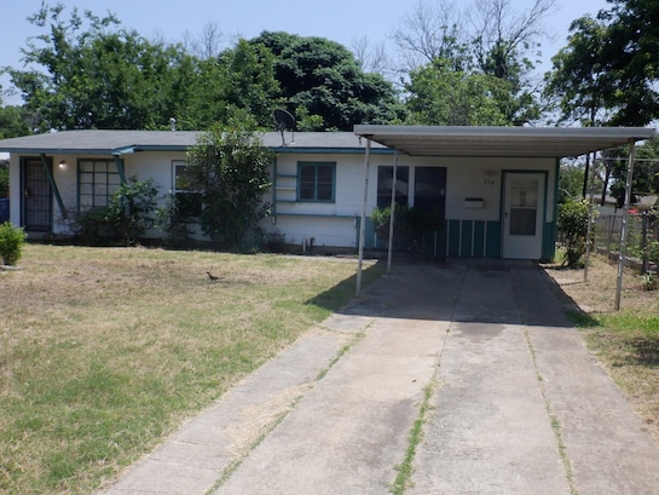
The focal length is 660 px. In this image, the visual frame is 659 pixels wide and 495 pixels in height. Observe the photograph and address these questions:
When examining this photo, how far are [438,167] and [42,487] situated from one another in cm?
1275

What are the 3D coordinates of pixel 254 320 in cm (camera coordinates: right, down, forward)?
(-88, 86, 783)

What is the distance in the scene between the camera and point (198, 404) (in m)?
5.02

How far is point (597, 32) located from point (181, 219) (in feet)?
55.5

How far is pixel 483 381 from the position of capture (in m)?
5.83

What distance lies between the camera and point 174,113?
30826mm

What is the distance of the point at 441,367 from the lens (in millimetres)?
6297

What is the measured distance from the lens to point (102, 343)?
259 inches

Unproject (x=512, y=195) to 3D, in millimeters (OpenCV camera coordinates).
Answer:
(4193, -1194, 15110)

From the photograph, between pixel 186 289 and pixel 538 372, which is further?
pixel 186 289

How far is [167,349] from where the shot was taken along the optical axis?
21.1ft

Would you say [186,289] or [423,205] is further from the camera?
[423,205]

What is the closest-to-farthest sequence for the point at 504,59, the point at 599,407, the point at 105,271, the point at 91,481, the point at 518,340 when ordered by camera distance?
the point at 91,481
the point at 599,407
the point at 518,340
the point at 105,271
the point at 504,59

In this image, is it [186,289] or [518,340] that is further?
[186,289]

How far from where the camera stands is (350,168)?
15.8 m

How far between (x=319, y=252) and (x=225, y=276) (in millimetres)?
4889

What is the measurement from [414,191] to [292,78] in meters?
19.7

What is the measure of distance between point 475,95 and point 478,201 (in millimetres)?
14877

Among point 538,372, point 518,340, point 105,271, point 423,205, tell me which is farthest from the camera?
point 423,205

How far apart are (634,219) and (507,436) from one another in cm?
1150

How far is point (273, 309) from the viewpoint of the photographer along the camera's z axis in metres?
8.52

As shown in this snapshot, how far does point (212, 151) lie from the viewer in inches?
620

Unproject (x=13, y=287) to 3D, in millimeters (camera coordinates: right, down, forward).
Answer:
(-4592, 582, 9778)
